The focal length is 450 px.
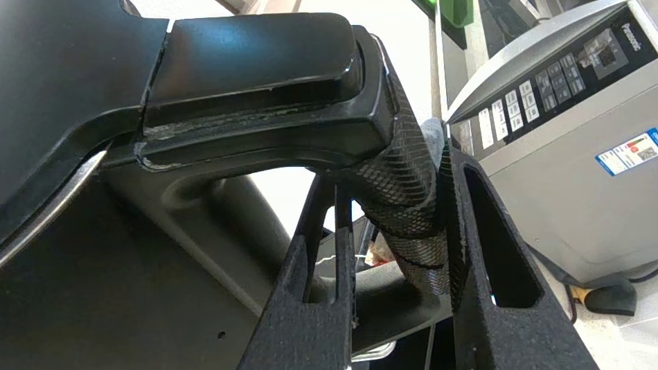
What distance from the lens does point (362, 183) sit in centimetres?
9.4

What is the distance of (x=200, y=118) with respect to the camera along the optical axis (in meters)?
0.08

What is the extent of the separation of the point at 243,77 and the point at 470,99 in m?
0.53

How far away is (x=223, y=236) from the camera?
0.10 meters

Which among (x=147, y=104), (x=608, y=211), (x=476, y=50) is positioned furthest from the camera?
(x=476, y=50)

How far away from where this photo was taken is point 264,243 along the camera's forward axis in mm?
115

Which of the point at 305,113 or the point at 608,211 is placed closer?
the point at 305,113

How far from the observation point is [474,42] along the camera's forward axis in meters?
0.67

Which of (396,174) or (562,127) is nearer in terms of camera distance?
(396,174)

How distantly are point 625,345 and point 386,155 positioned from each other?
717 millimetres

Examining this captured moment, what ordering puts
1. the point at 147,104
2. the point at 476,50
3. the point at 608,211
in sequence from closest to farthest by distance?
1. the point at 147,104
2. the point at 608,211
3. the point at 476,50

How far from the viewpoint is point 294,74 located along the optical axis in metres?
0.08

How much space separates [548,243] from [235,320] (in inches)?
23.37

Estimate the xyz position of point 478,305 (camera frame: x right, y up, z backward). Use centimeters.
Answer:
(2.6, -2.1, -7.7)

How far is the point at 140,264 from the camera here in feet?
0.31

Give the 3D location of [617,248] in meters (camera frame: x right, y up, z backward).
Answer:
(0.405, -0.089, -0.592)

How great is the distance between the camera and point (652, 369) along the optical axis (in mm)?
575

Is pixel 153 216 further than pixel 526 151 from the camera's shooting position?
No

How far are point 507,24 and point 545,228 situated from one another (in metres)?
0.29

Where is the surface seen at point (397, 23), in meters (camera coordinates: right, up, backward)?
(0.113, 0.268, -0.727)

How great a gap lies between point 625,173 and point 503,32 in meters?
0.26

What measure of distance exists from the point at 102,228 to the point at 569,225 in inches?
23.97

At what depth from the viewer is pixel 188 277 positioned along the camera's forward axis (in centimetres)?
10.3
